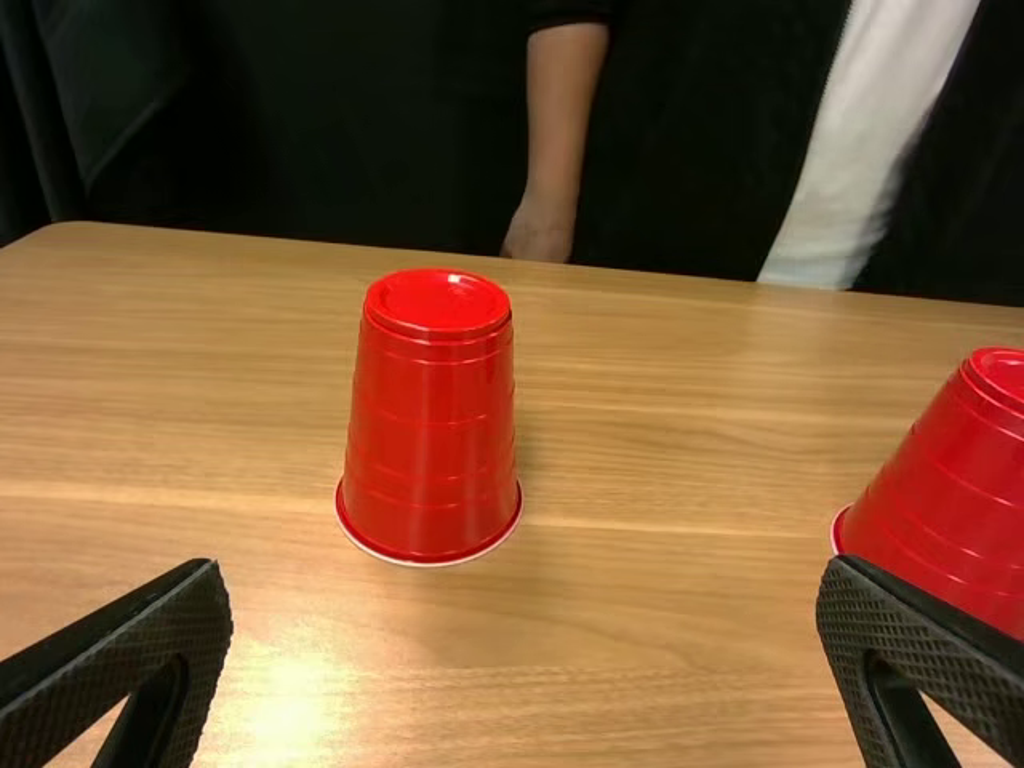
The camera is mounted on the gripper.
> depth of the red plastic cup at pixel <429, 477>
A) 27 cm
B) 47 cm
A
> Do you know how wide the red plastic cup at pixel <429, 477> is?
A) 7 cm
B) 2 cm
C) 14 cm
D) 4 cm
A
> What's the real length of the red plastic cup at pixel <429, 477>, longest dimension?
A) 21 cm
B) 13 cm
B
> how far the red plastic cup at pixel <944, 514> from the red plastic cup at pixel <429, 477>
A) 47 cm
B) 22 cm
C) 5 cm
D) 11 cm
B
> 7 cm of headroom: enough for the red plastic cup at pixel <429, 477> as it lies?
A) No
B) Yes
A
